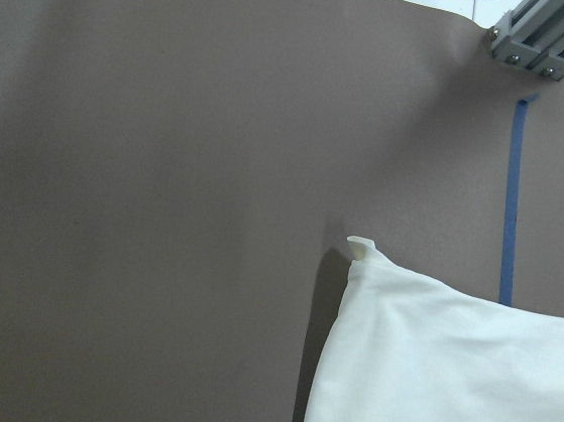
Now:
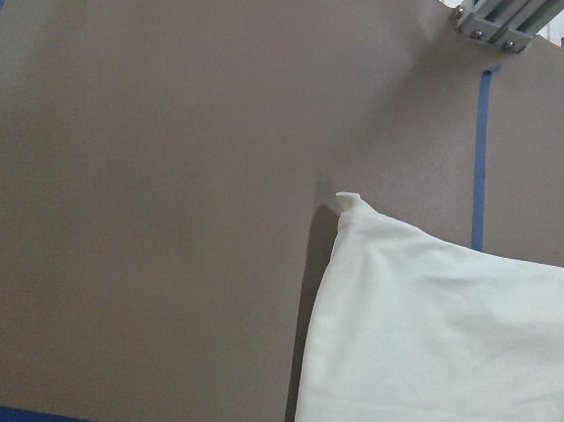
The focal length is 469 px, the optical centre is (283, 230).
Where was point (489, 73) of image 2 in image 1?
[525, 102]
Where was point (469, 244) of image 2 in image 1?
[497, 297]
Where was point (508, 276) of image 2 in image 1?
[539, 336]
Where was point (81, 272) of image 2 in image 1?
[56, 323]
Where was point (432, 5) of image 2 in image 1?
[463, 25]
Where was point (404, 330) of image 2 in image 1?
[419, 398]
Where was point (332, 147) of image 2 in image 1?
[345, 184]
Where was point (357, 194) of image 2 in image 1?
[371, 241]
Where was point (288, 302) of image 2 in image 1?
[288, 362]
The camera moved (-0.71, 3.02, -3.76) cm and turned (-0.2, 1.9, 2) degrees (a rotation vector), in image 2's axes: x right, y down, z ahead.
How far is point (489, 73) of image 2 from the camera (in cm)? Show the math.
Match in image 1: (525, 102)
Lens distortion: small
Corrected for the turn = (525, 102) rotated by (0.2, -1.9, -2) degrees = (501, 94)
Shift in y = 94 - 73 = 21 px
Pixels from centre = 94 - 230 = -136 px
Depth = (focal length * move down - pixels from centre * move ahead) / shift = (469 * 3.02 - (-136) * (-3.76)) / 21 = (1416.38 - 511.36) / 21 = 905.02 / 21 = 43.1 cm
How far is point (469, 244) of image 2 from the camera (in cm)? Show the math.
Match in image 1: (497, 297)
Lens distortion: small
Corrected for the turn = (497, 297) rotated by (0.2, -1.9, -2) degrees = (481, 287)
Shift in y = 287 - 244 = 43 px
Pixels from centre = 287 - 230 = 57 px
Depth = (focal length * move down - pixels from centre * move ahead) / shift = (469 * 3.02 - 57 * (-3.76)) / 43 = (1416.38 - (-214.32)) / 43 = 1630.7 / 43 = 37.9 cm
